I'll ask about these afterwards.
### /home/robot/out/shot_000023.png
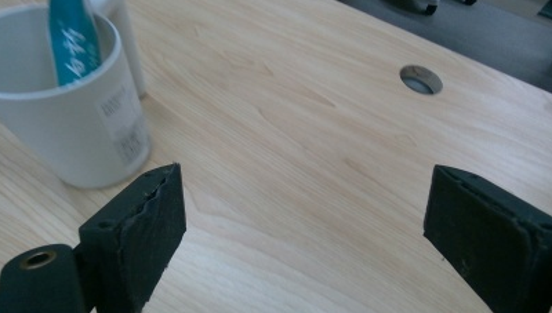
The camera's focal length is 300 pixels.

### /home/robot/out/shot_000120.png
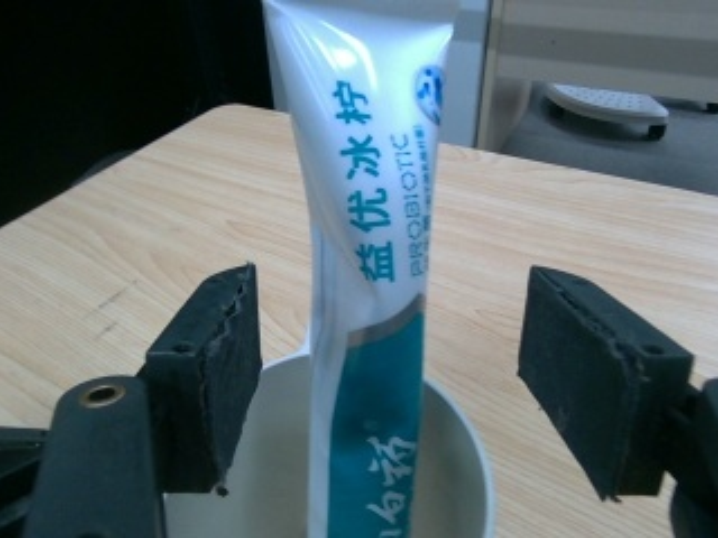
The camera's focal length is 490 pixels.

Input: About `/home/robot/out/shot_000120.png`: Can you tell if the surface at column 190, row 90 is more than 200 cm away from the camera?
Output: no
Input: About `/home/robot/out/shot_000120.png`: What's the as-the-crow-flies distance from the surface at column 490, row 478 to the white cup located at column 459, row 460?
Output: 1.4 cm
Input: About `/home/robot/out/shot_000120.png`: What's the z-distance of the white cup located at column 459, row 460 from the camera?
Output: 12.2 cm
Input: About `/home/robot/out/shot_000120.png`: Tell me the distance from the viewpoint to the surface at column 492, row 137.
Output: 152.4 cm
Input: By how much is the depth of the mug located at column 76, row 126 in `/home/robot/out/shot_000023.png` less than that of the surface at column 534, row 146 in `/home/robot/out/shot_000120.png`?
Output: 149.0 cm
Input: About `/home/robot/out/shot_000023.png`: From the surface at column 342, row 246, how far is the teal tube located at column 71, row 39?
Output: 20.8 cm
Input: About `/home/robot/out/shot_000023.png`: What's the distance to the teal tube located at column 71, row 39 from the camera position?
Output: 15.5 cm
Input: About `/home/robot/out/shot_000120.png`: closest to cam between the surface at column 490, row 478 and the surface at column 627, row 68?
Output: the surface at column 490, row 478
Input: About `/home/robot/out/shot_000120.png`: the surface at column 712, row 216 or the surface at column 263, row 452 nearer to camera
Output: the surface at column 263, row 452
